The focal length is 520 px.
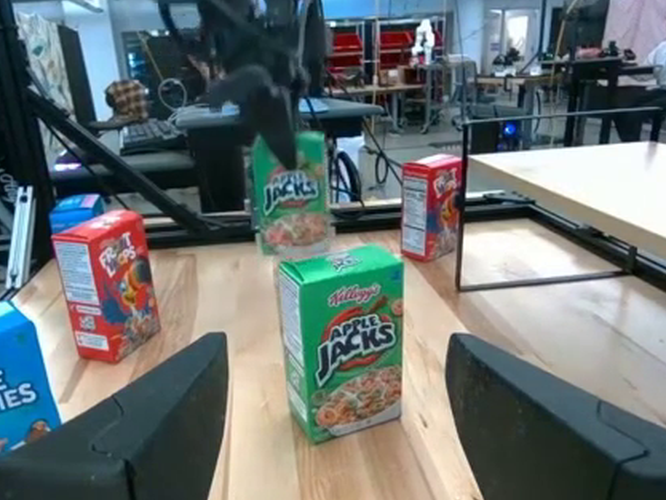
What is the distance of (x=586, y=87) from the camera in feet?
11.926

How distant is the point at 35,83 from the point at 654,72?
12.868ft

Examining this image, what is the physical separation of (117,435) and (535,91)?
4.521 metres

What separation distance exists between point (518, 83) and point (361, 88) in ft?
3.902

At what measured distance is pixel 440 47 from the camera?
425.1 cm

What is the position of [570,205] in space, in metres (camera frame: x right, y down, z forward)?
(0.156, -0.029, 0.356)

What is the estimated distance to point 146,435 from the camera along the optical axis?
0.061 m

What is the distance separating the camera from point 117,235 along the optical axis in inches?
17.31

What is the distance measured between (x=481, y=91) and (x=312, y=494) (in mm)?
4516

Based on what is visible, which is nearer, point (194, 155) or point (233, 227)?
point (233, 227)

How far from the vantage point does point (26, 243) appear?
25.79 inches

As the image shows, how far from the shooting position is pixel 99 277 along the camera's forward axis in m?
0.423

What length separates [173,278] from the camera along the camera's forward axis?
0.616 m

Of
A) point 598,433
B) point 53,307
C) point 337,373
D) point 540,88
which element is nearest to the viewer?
point 598,433

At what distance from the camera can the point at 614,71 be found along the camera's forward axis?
3564 mm

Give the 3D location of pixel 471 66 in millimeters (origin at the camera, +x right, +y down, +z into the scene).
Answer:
(1084, -1447, 4229)

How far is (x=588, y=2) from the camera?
3633 millimetres

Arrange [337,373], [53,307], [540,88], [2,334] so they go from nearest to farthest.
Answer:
[2,334], [337,373], [53,307], [540,88]

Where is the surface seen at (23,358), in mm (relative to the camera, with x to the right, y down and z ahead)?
(-171, 60, 270)

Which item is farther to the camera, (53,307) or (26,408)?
(53,307)

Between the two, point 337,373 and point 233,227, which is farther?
point 233,227

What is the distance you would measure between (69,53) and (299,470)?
3457mm

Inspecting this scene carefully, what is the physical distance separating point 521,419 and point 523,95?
459.4 cm
